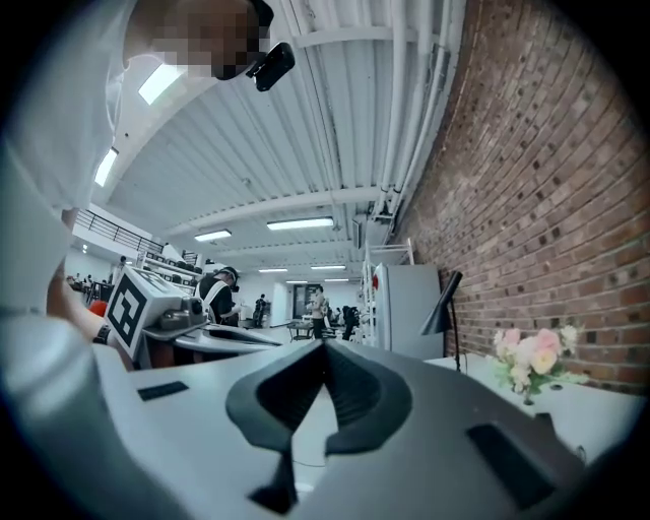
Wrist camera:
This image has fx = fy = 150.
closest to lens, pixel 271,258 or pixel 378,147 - Pixel 378,147.
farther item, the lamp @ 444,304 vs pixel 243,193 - Pixel 243,193.
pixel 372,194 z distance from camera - 2.2 m.
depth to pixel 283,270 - 4.5 m.
